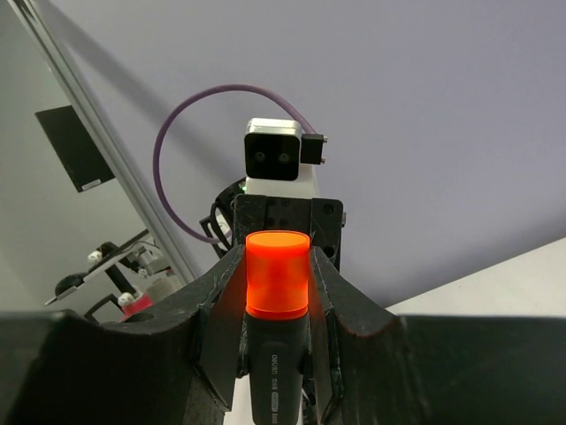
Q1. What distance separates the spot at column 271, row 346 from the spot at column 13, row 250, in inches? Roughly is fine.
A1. approximately 106 inches

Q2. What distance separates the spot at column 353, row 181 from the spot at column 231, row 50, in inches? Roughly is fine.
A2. approximately 14 inches

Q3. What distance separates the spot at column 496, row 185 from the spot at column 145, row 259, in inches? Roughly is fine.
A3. approximately 37 inches

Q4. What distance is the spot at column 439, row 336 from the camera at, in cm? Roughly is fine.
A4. approximately 3 centimeters

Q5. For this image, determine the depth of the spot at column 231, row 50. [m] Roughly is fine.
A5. approximately 0.68 meters

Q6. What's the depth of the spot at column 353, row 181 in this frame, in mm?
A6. approximately 744 millimeters

